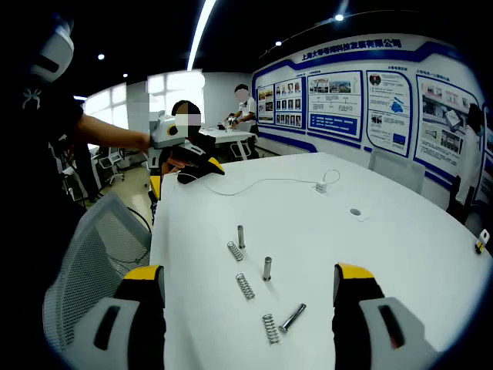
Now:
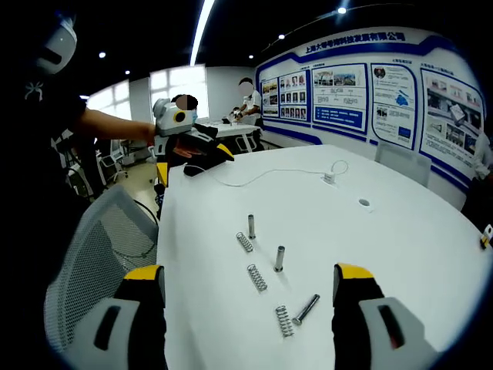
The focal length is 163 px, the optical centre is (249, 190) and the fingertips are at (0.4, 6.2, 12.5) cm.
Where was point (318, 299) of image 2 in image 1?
[304, 308]
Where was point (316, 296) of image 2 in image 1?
[302, 305]
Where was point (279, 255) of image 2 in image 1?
[266, 265]
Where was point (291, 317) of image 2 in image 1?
[277, 325]
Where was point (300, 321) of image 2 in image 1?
[286, 329]
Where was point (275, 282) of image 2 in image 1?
[263, 291]
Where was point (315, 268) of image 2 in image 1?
[304, 276]
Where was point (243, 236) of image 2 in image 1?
[233, 245]
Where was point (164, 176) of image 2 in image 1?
[157, 189]
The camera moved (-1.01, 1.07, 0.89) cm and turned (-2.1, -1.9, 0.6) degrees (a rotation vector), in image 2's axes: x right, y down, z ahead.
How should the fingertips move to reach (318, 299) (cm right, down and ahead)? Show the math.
Match in image 1: (304, 308)
Lens distortion: too large to triangulate
Depth ~ 19.6 cm
Right of the camera ~ 10.8 cm
Down from the camera ~ 17.1 cm
Offset = (right, down, depth) - fingertips = (10.8, 17.1, 19.6) - (0.4, 6.2, 12.5) = (10.4, 10.9, 7.1) cm
Would closing now pinch that exact spot? no
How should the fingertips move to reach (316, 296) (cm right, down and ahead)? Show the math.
Match in image 1: (302, 305)
Lens distortion: too large to triangulate
Depth ~ 20.0 cm
Right of the camera ~ 10.5 cm
Down from the camera ~ 16.7 cm
Offset = (right, down, depth) - fingertips = (10.5, 16.7, 20.0) - (0.4, 6.2, 12.5) = (10.1, 10.5, 7.5) cm
Would closing now pinch that exact spot? no
